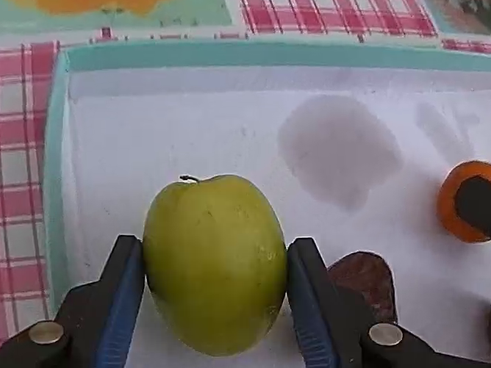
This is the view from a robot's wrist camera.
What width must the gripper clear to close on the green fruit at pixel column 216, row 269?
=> Close to 34 millimeters.
